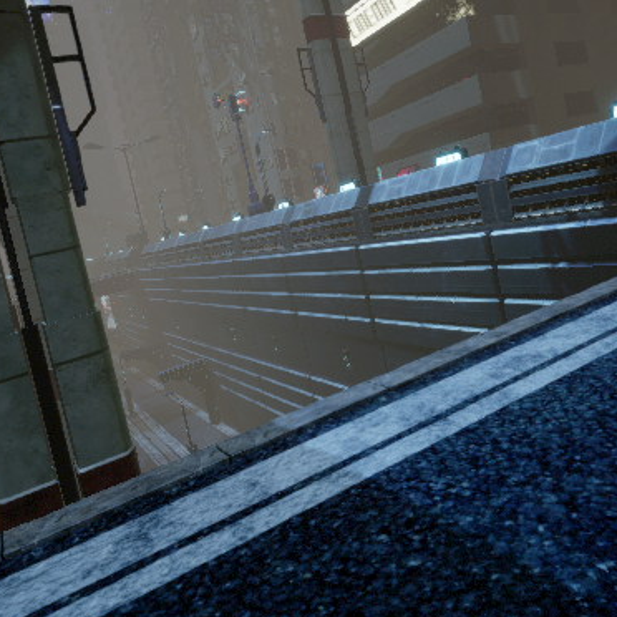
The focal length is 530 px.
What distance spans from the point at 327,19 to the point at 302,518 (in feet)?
81.9

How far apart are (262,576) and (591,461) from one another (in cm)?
151

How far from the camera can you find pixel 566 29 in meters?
30.4

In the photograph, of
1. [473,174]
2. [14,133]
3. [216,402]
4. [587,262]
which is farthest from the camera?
[216,402]

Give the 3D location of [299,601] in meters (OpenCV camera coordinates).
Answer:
(-0.04, 1.03, 2.02)

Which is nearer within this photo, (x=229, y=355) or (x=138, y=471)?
(x=138, y=471)

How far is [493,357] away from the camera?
4.23m

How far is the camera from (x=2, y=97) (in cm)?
765

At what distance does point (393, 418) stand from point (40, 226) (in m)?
7.01

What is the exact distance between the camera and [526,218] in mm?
14593

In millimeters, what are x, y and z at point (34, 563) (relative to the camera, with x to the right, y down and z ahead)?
(-1348, 1226, 2650)

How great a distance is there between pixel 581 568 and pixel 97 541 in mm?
2140

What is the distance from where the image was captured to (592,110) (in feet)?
105

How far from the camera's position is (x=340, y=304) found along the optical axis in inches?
863

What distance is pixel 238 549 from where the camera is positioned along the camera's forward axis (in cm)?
238

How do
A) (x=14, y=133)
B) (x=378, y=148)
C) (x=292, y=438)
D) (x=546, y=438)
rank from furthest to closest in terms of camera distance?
1. (x=378, y=148)
2. (x=14, y=133)
3. (x=292, y=438)
4. (x=546, y=438)

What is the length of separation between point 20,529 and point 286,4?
2342 inches

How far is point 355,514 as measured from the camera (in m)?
2.47

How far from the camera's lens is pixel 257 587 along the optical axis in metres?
2.12

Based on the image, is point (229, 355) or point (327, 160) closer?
point (229, 355)

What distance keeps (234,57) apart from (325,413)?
56.1 meters

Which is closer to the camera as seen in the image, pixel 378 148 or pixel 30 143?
pixel 30 143

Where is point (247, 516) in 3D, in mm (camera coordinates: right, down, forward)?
(-298, 971, 2628)
